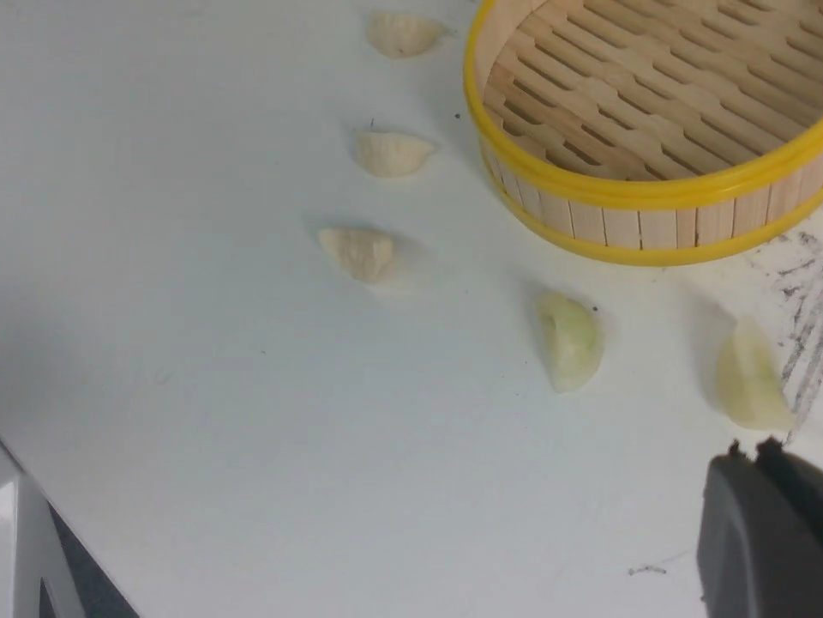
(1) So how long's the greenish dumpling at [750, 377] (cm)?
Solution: 4.7 cm
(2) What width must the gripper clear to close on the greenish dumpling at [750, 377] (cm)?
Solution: 3.0 cm
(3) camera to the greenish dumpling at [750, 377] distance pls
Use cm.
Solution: 36.5 cm
